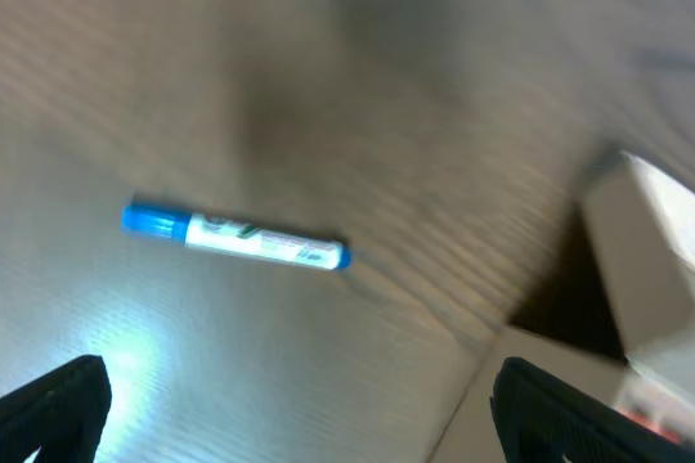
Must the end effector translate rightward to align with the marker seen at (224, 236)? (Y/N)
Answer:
N
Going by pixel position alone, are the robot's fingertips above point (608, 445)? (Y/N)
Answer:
Y.
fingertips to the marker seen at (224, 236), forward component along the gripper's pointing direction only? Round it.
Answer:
Still 16 centimeters.
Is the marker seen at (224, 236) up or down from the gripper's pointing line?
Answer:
Move down.
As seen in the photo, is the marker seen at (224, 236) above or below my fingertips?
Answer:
In the photo, the marker seen at (224, 236) is above the fingertips.
